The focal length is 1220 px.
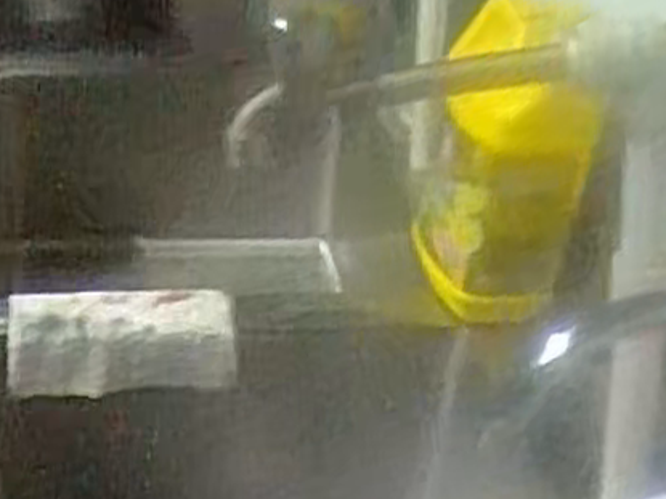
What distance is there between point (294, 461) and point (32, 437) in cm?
23.4

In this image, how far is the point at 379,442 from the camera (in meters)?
1.077

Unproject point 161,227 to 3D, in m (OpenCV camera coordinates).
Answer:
(-0.217, -0.029, 1.538)

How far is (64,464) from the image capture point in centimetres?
102.0

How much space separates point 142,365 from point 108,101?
1.268 ft

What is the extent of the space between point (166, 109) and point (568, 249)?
43.2 cm

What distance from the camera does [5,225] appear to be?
1581 mm

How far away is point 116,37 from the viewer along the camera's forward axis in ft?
3.543

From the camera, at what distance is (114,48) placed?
1109 mm

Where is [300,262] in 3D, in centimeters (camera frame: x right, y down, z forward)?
(-4.0, 1.6, 151.8)

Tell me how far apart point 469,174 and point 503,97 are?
0.081 metres

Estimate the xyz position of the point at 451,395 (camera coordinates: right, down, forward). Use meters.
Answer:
(0.098, 0.123, 1.043)

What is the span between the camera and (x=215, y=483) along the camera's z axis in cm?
105.8

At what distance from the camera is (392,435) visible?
107.2 cm

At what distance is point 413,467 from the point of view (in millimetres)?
1082

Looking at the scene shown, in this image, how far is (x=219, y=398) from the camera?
3.322ft
